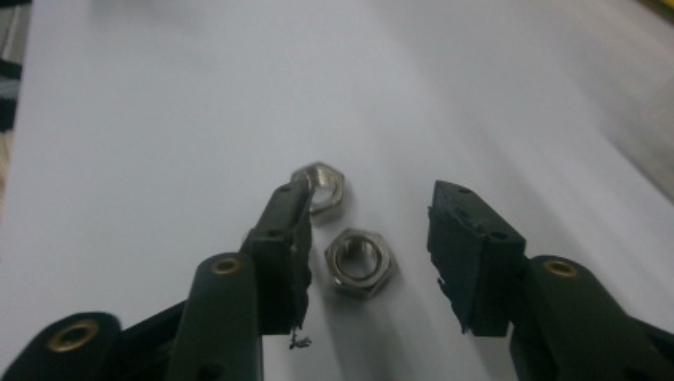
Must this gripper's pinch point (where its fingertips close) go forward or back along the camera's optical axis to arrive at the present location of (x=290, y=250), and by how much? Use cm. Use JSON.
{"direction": "back", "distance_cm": 3.8}

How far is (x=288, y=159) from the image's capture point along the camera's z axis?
5.96 inches

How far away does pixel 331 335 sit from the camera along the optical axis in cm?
11.5

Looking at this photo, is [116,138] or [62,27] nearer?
[116,138]

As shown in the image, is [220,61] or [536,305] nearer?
[536,305]

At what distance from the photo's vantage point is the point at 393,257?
0.127m

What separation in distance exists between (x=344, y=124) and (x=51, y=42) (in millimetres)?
186

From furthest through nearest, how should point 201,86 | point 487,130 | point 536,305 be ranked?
point 201,86
point 487,130
point 536,305

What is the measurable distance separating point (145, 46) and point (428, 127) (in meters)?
0.164

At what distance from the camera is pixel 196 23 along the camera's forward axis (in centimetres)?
20.4

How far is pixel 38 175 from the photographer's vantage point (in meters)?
0.155

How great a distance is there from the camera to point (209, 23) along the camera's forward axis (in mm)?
204

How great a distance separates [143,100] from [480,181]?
166mm

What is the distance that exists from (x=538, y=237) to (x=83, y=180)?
0.190m

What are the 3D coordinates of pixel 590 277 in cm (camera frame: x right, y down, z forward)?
(4.8, 1.7, 6.5)

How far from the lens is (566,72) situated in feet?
0.554

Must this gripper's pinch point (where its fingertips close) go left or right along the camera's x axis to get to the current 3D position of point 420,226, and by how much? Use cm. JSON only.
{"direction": "right", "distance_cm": 2.3}

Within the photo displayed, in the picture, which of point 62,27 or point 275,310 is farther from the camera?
point 62,27

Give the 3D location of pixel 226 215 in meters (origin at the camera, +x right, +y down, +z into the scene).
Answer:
(-0.044, 0.010, 0.139)

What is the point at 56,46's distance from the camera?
0.200m

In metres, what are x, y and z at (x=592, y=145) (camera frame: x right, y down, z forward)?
(0.109, -0.019, 0.147)

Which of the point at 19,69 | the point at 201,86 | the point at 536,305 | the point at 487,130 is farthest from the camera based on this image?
the point at 19,69

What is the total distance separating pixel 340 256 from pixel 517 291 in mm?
66

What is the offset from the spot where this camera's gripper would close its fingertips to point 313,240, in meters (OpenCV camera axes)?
(-0.017, 0.013, 0.019)

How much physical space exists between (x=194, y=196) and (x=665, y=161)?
195 millimetres

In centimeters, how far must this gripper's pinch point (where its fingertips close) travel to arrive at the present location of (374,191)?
3.0

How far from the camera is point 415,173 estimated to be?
14.4 centimetres
